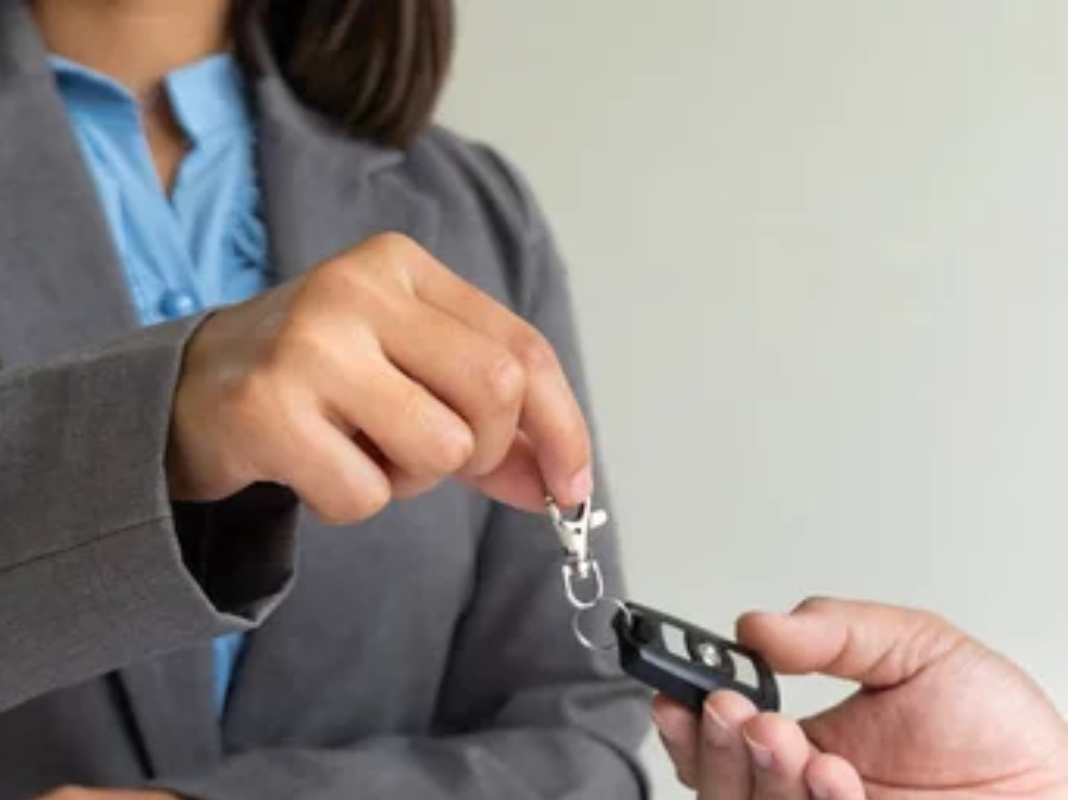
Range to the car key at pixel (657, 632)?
roughly 91.5 centimetres
